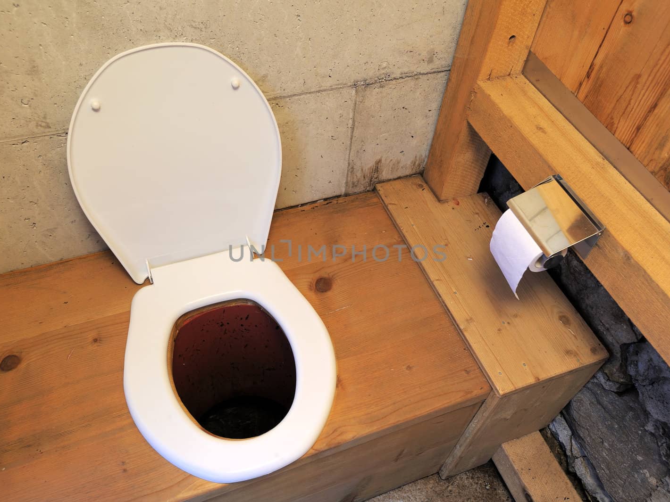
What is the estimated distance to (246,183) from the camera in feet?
3.70

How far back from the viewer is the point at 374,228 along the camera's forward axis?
4.46ft

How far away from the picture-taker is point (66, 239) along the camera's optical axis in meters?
1.19

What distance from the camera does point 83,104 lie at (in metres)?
0.90

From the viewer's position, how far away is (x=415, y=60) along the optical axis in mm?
1181

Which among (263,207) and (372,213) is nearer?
(263,207)

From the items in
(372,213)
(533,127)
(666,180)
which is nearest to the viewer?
(666,180)

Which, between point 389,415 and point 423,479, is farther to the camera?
point 423,479

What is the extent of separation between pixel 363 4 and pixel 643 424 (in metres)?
1.06

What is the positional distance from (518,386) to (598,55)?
0.64 m

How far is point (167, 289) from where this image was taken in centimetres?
114

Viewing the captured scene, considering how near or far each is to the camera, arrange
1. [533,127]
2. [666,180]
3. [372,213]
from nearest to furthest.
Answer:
[666,180], [533,127], [372,213]

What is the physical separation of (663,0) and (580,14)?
0.17m

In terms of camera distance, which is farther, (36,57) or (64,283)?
(64,283)

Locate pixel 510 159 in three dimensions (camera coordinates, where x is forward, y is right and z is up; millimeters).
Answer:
(1085, 363, 190)

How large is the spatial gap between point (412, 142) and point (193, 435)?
87 centimetres

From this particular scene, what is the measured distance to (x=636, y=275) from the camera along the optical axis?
86cm

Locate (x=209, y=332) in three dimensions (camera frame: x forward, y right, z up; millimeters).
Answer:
(1214, -289, -187)

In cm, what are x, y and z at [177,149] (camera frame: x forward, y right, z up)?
(102, -30, 20)

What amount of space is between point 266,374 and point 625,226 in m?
0.89

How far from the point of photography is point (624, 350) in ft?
3.68

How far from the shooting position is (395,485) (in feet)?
4.55

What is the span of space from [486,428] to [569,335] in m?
0.28
